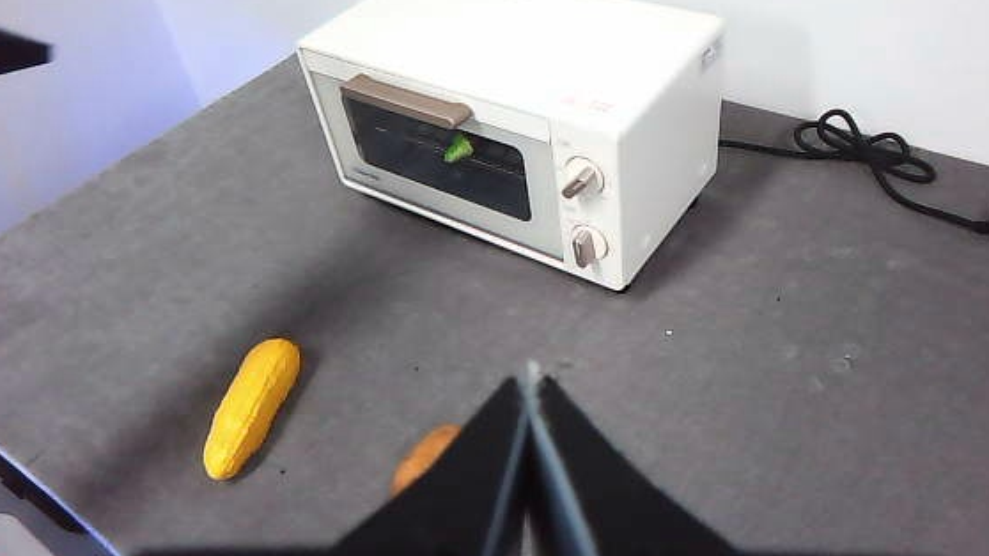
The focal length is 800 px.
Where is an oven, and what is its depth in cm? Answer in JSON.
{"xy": [536, 41], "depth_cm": 72.8}
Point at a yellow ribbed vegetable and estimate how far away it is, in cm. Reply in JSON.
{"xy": [252, 404], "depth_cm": 66.4}
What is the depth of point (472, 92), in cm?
67.8
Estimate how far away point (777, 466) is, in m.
0.618
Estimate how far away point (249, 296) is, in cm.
80.7
